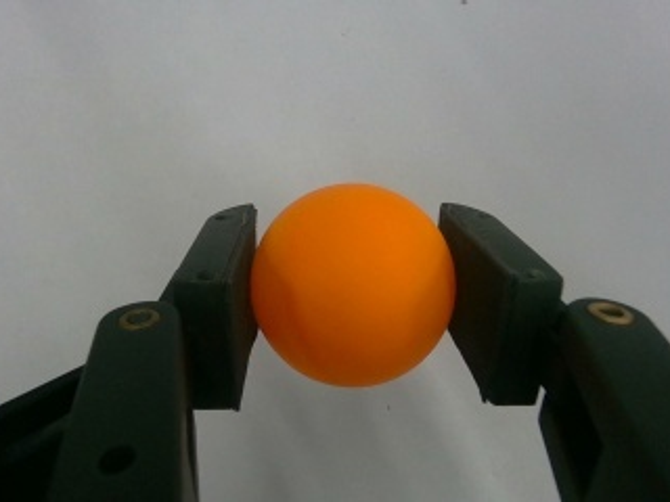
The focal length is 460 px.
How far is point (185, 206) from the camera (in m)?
0.17
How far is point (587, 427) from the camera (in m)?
0.06
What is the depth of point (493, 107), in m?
0.17
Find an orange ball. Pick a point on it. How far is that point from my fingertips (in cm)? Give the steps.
Where the fingertips would meet: at (351, 277), depth: about 11.2 cm
Orange ball: at (354, 266), depth: about 8.5 cm
Forward = object depth - fingertip depth = 8.5 - 11.2 = -2.7 cm
Right of the fingertips: about -0.1 cm
Down from the fingertips: about -0.4 cm
Straight-line distance = sqrt(forward^2 + right^2 + down^2) = sqrt((-2.7)^2 + (-0.1)^2 + (-0.4)^2) = 2.7 cm
